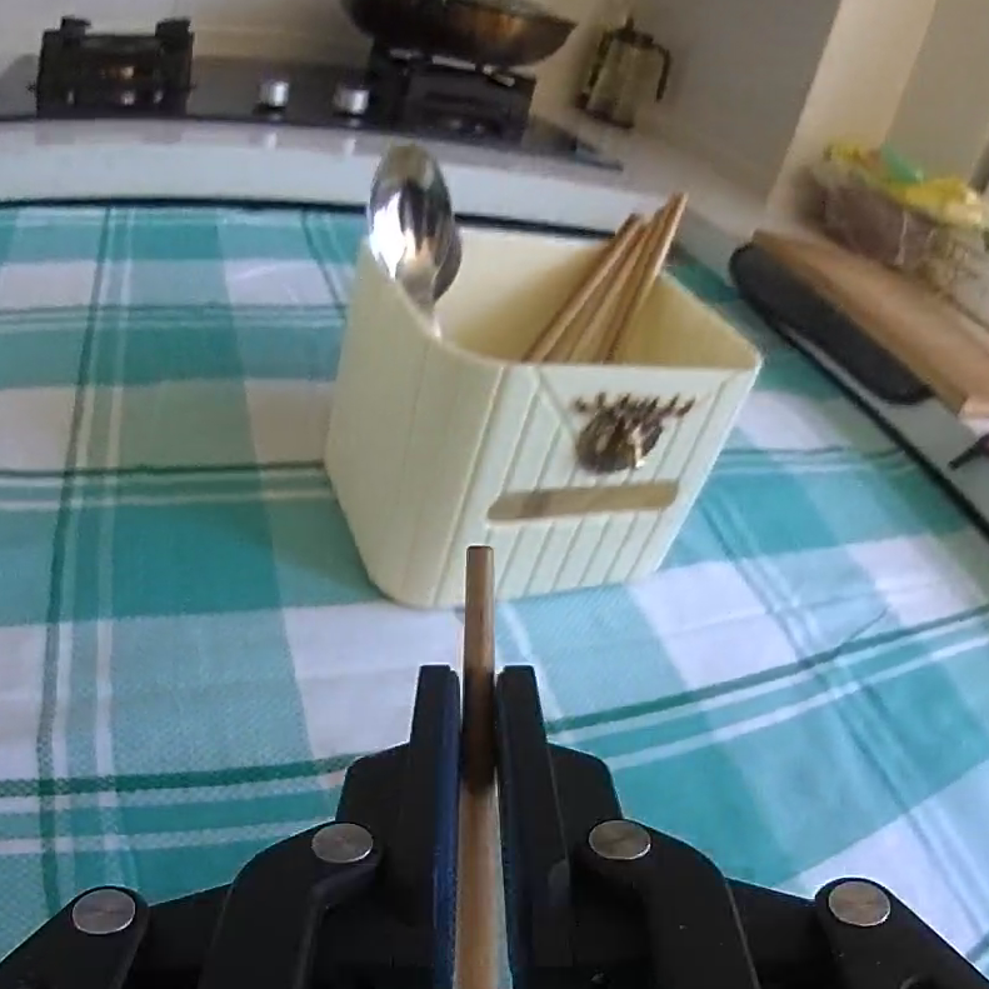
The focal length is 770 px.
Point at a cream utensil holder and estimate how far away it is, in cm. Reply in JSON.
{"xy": [575, 470], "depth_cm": 30.5}
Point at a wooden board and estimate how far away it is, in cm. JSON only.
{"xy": [902, 318], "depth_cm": 63.9}
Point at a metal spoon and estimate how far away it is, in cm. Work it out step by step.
Position in the image: (409, 216)
Opposite edges: (369, 243), (454, 219)
Size in the image = √((454 - 369)² + (243 - 219)²) = 88 px
Real size ≈ 3.8 cm
Depth = focal length × real size / size in the image = 770 × 3.8 / 88 = 33.2 cm
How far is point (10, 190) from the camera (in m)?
0.54
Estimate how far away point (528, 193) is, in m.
0.74
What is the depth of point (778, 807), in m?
0.29
